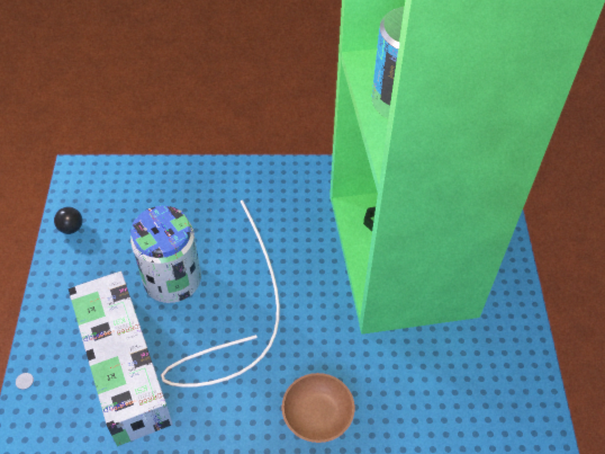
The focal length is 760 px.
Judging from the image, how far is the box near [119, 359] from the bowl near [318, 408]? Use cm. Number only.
25.4

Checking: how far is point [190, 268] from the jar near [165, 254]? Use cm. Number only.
6.1

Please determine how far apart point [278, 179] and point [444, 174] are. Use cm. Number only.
45.3

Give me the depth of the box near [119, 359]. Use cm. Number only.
94.0

